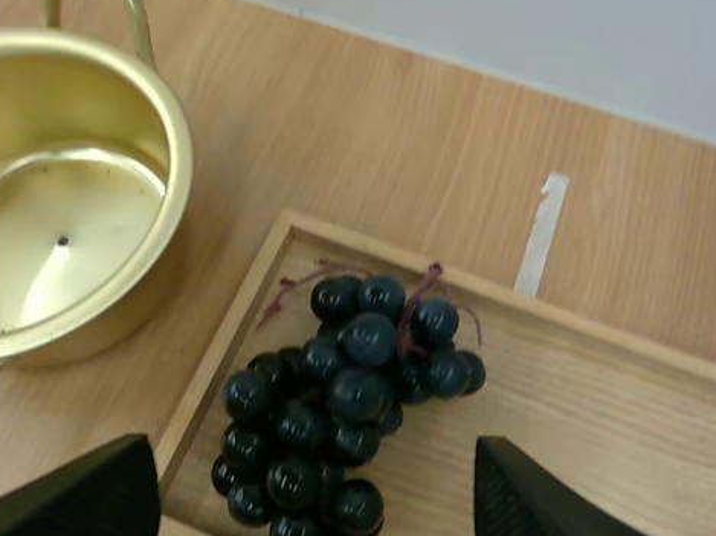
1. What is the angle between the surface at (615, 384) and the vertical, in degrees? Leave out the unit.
89
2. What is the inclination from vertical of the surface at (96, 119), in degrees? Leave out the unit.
10
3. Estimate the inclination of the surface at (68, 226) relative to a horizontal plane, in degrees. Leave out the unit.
2
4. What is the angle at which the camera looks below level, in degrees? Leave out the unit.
64
